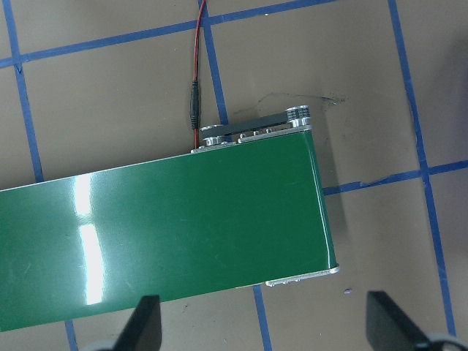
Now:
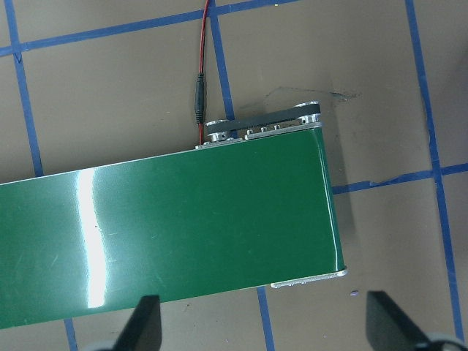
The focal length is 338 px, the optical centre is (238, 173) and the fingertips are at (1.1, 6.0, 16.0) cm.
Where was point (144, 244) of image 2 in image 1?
[141, 246]
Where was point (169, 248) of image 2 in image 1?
[165, 249]
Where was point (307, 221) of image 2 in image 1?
[299, 220]
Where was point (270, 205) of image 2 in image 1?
[263, 205]
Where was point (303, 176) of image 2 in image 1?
[294, 177]
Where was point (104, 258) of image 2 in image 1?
[101, 260]
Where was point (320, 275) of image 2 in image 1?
[313, 272]
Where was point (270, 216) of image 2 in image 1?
[264, 217]
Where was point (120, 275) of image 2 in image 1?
[118, 277]
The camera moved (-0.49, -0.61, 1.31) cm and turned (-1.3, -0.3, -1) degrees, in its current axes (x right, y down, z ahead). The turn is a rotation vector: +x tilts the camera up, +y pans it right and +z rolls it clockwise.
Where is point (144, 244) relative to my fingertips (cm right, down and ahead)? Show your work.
Same point in image 1: (141, 246)
Lens distortion: small
Without the rotation = (141, 246) rotated by (1.3, 0.3, 1) degrees = (142, 236)
Shift in y = 236 − 244 = -8 px, too small to triangulate
Depth ≈ 35.4 cm
Right of the camera = (x − centre x) × depth ÷ focal length = (144 − 238) × 35.4 ÷ 338 = -9.8 cm
Down from the camera = (y − centre y) × depth ÷ focal length = (244 − 173) × 35.4 ÷ 338 = 7.4 cm
From the fingertips = (right, down, depth) − fingertips = (-9.8, 7.4, 35.4) − (1.1, 6.0, 16.0) = (-10.9, 1.4, 19.4) cm
Is that point where the fingertips would close? no
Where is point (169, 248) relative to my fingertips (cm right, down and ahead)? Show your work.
Same point in image 1: (165, 249)
Lens distortion: small
Without the rotation = (165, 249) rotated by (1.3, 0.3, 1) degrees = (166, 240)
Shift in y = 240 − 248 = -8 px, too small to triangulate
Depth ≈ 35.4 cm
Right of the camera = (x − centre x) × depth ÷ focal length = (169 − 238) × 35.4 ÷ 338 = -7.2 cm
Down from the camera = (y − centre y) × depth ÷ focal length = (248 − 173) × 35.4 ÷ 338 = 7.9 cm
From the fingertips = (right, down, depth) − fingertips = (-7.2, 7.9, 35.4) − (1.1, 6.0, 16.0) = (-8.3, 1.9, 19.4) cm
Is that point where the fingertips would close? no
